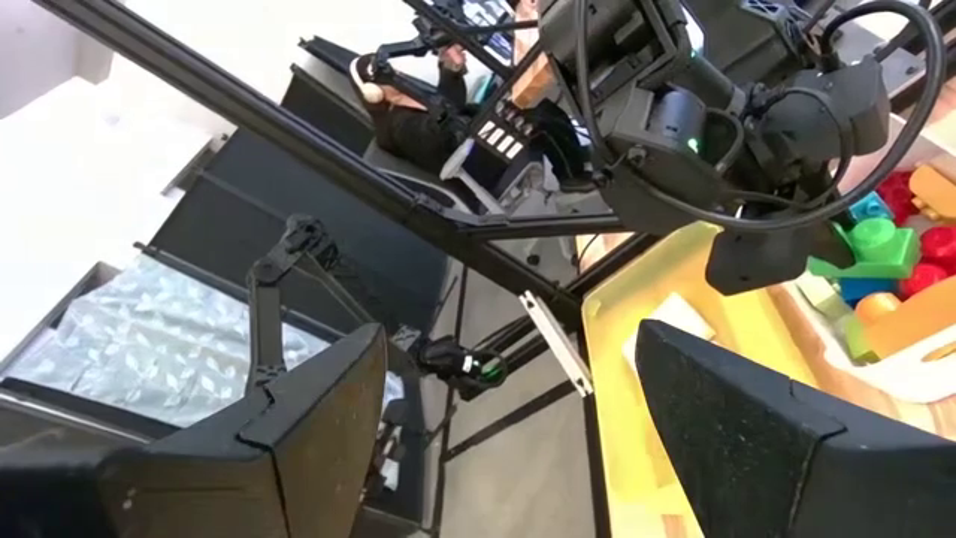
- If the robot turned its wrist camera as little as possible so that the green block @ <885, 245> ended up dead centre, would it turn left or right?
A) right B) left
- A)
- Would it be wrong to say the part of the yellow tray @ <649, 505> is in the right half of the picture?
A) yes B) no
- B)
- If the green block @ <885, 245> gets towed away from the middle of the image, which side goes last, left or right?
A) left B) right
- A)
